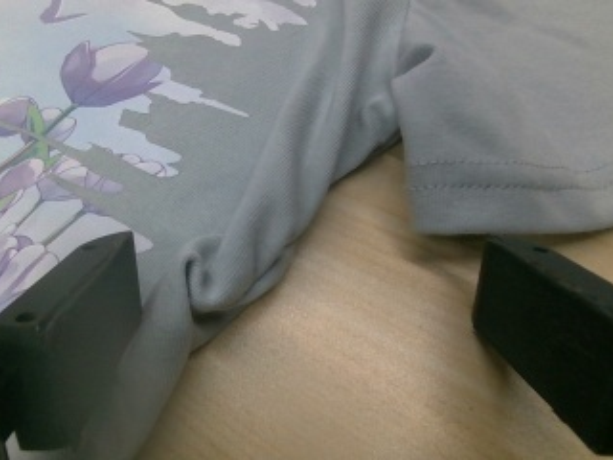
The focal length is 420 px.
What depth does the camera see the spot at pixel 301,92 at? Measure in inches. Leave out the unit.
4.6
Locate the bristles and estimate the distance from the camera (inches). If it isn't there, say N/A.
N/A
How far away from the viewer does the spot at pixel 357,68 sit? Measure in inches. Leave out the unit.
4.8
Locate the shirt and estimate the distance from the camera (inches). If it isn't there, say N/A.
485,94, 4.2 in
